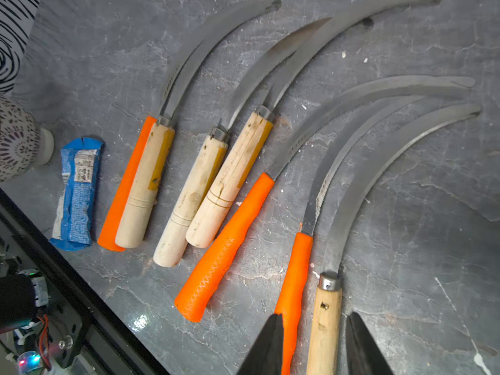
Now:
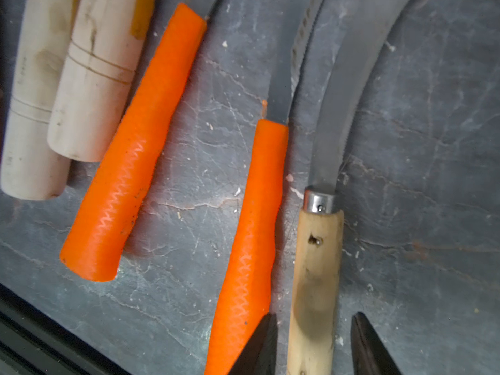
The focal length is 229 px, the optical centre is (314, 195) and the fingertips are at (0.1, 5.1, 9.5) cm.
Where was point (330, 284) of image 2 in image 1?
[333, 335]
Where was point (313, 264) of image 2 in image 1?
[322, 321]
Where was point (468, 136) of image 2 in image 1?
[411, 250]
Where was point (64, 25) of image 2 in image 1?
[205, 181]
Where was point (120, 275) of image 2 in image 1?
[201, 319]
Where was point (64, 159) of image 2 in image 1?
[189, 245]
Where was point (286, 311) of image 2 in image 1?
[305, 354]
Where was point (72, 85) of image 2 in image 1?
[206, 211]
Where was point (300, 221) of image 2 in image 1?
[317, 292]
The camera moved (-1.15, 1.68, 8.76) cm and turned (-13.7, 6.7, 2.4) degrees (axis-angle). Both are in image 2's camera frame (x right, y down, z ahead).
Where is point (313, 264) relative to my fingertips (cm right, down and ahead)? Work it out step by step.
Match in image 1: (322, 321)
Lens distortion: small
With the camera's turn undone = (322, 321) rotated by (13.7, -6.7, -2.4) degrees = (299, 257)
Shift in x = 299 - 313 = -14 px
Pixels from centre = 299 - 314 = -15 px
Depth = (focal length * move right - pixels from centre * move ahead) / shift = (229 * (-1.15) - (-15) * 8.76) / (-14) = (-263.35 - (-131.4)) / (-14) = -131.95 / (-14) = 9.4 cm
Right of the camera: about -0.1 cm
Down from the camera: about 2.7 cm
From the fingertips = (right, down, depth) - fingertips = (-0.1, 2.7, 9.4) - (0.1, 5.1, 9.5) = (-0.2, -2.4, -0.1) cm
Between the fingers? no
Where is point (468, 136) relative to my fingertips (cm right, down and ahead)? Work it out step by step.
Match in image 1: (411, 250)
Lens distortion: small
With the camera's turn undone = (411, 250) rotated by (13.7, -6.7, -2.4) degrees = (380, 190)
Shift in x = 380 - 468 = -88 px
Pixels from centre = 380 - 314 = 66 px
Depth = (focal length * move right - pixels from centre * move ahead) / shift = (229 * (-1.15) - 66 * 8.76) / (-88) = (-263.35 - 578.16) / (-88) = -841.51 / (-88) = 9.6 cm
Right of the camera: about 6.4 cm
Down from the camera: about -2.3 cm
From the fingertips = (right, down, depth) - fingertips = (6.4, -2.3, 9.6) - (0.1, 5.1, 9.5) = (6.3, -7.4, 0.1) cm
Between the fingers? no
